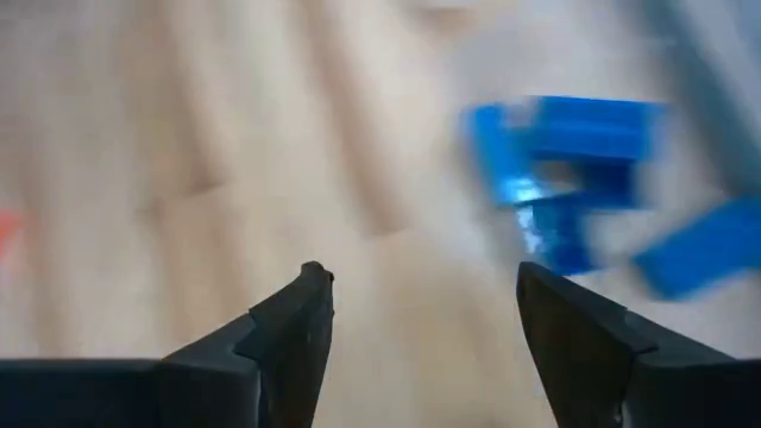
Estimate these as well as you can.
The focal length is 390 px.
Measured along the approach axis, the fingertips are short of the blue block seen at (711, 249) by 3.6 inches.
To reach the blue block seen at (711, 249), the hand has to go right.
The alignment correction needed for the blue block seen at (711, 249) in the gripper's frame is 6.5 inches right and 1.3 inches down.
